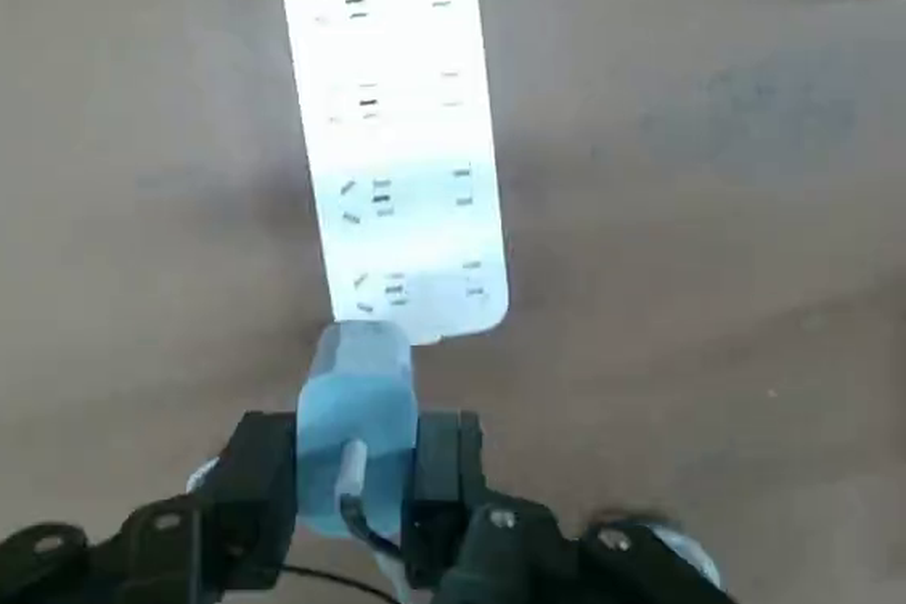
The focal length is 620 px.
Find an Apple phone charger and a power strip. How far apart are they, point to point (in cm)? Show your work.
Apple phone charger: pixel (352, 423), depth: about 13.2 cm
Power strip: pixel (383, 100), depth: about 26.4 cm
Offset across the image: about 10.0 cm
Depth offset = 26.4 - 13.2 = 13.2 cm
Straight-line distance = sqrt(offset across the image^2 + depth offset^2) = sqrt(10.0^2 + 13.2^2) = 16.6 cm
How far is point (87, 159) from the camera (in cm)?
28.4
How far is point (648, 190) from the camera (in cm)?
30.1
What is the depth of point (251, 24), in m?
0.28
